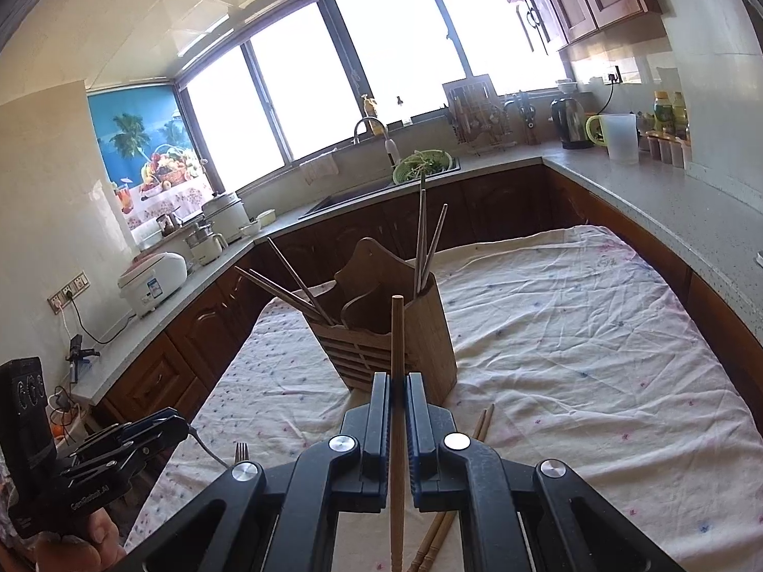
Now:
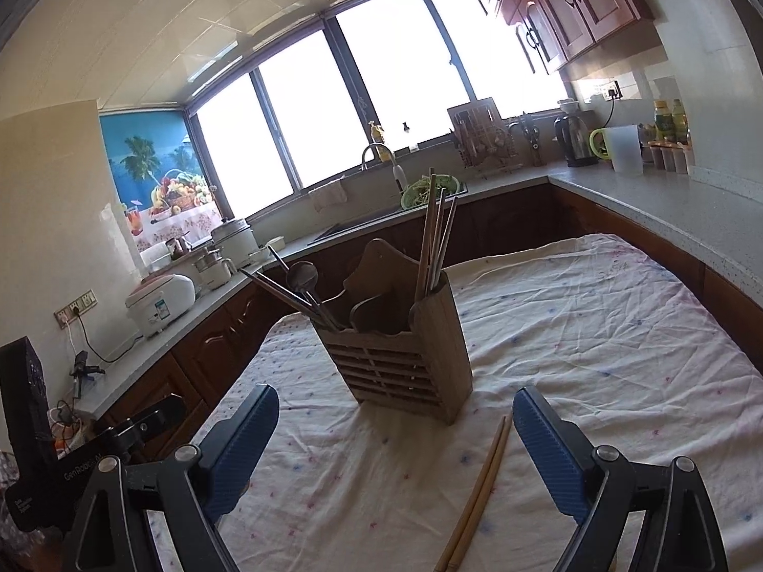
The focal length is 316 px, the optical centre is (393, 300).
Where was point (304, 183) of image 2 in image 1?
[295, 155]
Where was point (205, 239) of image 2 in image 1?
[196, 213]
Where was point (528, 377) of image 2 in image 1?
[510, 372]
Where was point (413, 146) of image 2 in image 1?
[406, 120]
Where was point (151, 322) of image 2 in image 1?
[144, 301]
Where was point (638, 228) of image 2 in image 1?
[629, 222]
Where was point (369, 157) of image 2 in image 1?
[362, 130]
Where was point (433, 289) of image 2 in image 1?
[421, 292]
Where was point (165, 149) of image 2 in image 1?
[154, 124]
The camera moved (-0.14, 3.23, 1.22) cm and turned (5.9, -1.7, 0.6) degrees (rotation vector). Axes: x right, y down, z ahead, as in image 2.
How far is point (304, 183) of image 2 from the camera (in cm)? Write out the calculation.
Same point in image 1: (295, 155)
Lens distortion: too large to triangulate
Depth by eye ~ 207.1 cm
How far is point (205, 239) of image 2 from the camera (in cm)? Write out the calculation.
Same point in image 1: (196, 213)
Lens distortion: too large to triangulate
Depth by eye ~ 197.5 cm
